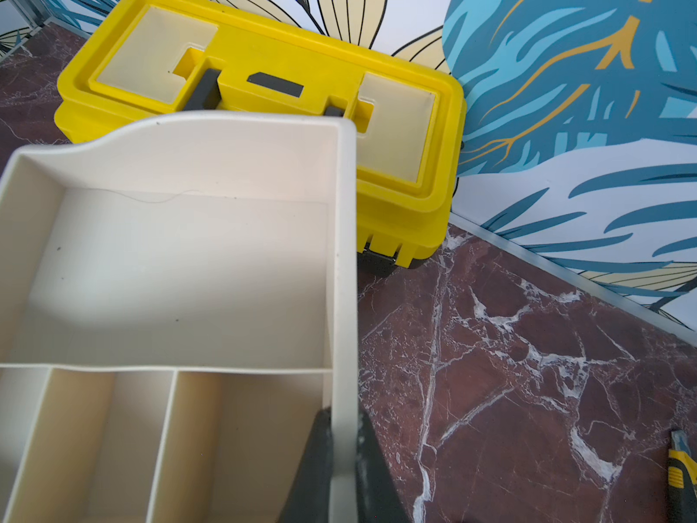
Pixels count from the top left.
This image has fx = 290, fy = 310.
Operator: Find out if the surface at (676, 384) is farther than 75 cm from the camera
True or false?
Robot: False
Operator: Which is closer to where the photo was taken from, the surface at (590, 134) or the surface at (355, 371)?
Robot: surface at (355, 371)
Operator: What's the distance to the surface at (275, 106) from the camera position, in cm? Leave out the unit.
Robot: 25.5
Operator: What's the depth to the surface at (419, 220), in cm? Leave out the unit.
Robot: 23.8
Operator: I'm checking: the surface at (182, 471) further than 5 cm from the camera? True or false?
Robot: True
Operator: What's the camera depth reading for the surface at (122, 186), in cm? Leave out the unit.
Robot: 15.4
